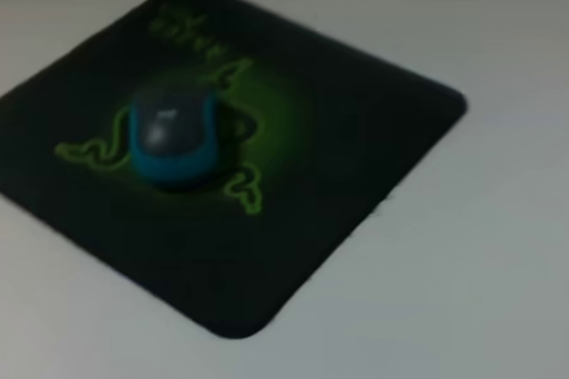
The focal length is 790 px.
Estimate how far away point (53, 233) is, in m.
0.49
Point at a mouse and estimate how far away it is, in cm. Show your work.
Pixel: (175, 132)
Edges: (171, 88), (178, 187)
Size in pixels = √((178 - 171)² + (187 - 88)²) = 99 px
True size ≈ 6.4 cm
Depth = focal length × true size / size in pixels = 790 × 6.4 / 99 = 51.1 cm
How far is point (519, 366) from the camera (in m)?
0.42
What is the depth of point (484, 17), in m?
0.62
